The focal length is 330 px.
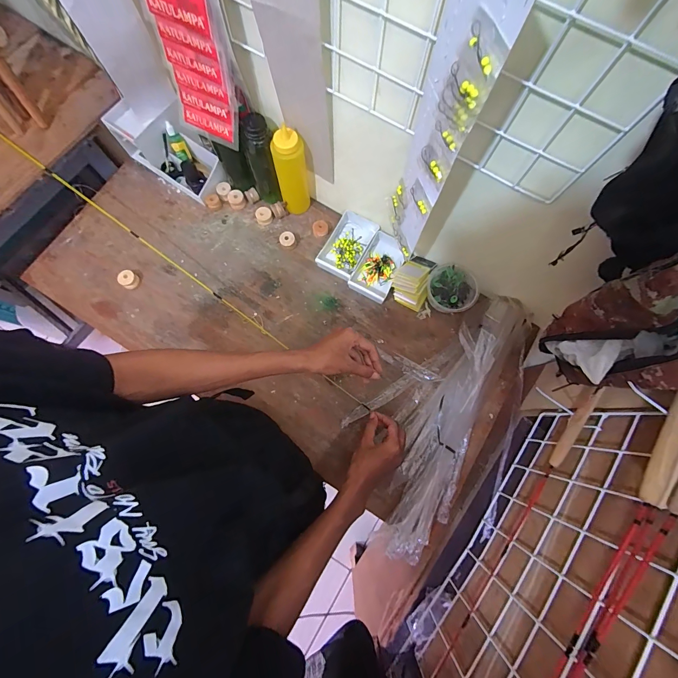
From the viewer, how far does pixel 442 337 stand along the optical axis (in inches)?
26.39

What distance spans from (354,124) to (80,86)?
63.5cm

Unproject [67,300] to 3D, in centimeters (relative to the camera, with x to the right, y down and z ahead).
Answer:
(-56.5, -8.1, 68.3)

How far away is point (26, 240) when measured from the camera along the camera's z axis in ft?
3.414

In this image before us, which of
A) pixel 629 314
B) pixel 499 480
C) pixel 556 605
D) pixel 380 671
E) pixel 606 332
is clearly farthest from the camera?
pixel 499 480

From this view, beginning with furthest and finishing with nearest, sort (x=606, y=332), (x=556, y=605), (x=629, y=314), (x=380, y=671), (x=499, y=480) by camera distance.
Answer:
(x=499, y=480)
(x=380, y=671)
(x=556, y=605)
(x=606, y=332)
(x=629, y=314)

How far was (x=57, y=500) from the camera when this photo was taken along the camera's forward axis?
211mm

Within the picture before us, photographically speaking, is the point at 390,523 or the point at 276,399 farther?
the point at 276,399

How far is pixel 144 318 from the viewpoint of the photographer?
676 millimetres

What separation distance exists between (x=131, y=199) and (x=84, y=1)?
1.073ft

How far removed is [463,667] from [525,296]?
586mm

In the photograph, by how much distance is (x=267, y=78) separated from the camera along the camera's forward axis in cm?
54.6

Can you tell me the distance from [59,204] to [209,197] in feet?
2.309

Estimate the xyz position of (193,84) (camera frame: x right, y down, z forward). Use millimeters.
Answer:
(-230, -402, 520)

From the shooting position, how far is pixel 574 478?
475 mm

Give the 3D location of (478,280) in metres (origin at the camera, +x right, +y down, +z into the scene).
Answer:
(0.286, -0.119, 0.674)

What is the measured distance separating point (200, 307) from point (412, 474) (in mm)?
534

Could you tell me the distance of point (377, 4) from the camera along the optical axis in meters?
0.345

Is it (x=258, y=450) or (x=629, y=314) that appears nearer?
(x=629, y=314)

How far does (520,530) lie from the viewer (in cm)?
50.0

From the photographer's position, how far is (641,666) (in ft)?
0.903

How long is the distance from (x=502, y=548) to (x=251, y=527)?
40.3cm

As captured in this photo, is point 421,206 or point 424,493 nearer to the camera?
point 421,206
